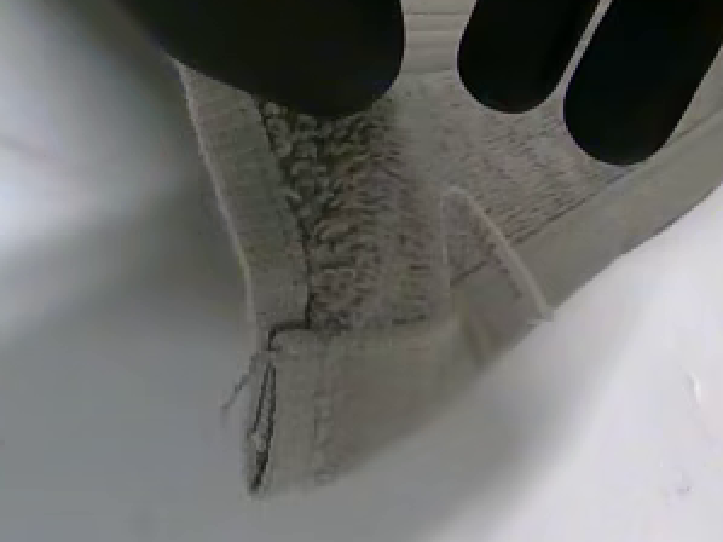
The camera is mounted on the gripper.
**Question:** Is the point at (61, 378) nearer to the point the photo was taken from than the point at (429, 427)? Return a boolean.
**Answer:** True

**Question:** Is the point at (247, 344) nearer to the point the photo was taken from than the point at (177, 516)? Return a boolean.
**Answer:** False

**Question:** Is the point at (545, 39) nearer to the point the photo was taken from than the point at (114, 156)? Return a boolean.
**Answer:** True

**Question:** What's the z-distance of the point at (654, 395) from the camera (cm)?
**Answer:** 24.2

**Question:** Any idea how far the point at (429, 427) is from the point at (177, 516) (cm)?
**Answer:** 5.7

